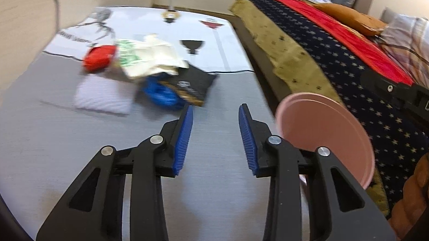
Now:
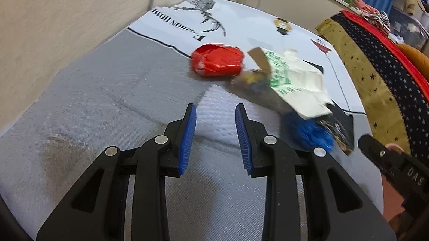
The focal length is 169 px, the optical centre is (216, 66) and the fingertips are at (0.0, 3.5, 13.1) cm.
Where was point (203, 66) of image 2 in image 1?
[84, 63]
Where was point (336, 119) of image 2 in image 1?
[186, 78]
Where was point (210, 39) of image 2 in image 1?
[100, 43]
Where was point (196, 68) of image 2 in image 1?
[84, 67]
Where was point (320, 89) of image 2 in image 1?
[174, 57]
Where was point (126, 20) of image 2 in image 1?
[42, 45]
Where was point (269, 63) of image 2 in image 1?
[118, 48]
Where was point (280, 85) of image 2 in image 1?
[130, 62]
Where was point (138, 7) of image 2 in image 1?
[48, 33]
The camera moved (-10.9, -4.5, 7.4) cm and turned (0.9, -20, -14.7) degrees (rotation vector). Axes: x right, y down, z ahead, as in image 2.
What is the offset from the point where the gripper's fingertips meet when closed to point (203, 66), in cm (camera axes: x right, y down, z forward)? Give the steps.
In image 1: (84, 63)
Lens distortion: too large to triangulate
Depth ≈ 20.5 cm
Right of the camera = (x - centre x) * depth / focal length = (203 - 216) * 20.5 / 169 = -1.6 cm
Down from the camera = (y - centre y) * depth / focal length = (66 - 66) * 20.5 / 169 = 0.0 cm
From the fingertips = (right, down, depth) - fingertips = (-1.6, 0.0, 20.5) - (0.0, 3.5, 13.1) = (-1.6, -3.5, 7.4) cm
If I closed now, would that point be between the fingertips? no
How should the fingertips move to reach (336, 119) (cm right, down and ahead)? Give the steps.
In image 1: (186, 78)
Lens distortion: too large to triangulate
Depth ≈ 15.9 cm
Right of the camera ≈ 14.6 cm
Down from the camera ≈ 6.4 cm
From the fingertips = (right, down, depth) - fingertips = (14.6, 6.4, 15.9) - (0.0, 3.5, 13.1) = (14.6, 2.9, 2.8) cm
If I closed now, would that point be between the fingertips? no
